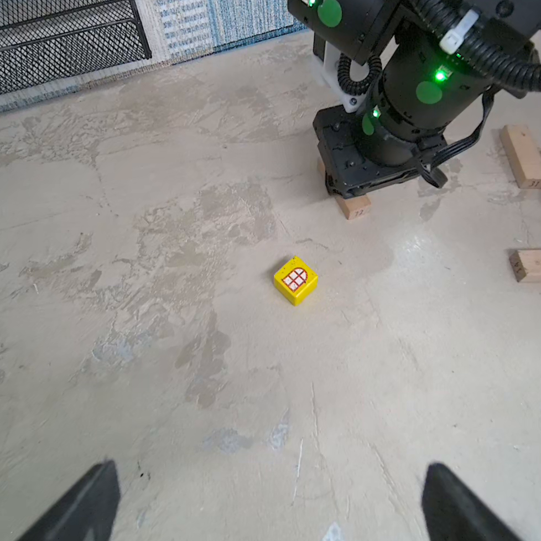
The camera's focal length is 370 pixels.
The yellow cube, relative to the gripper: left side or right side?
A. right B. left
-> A
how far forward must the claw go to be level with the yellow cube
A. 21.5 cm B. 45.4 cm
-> A
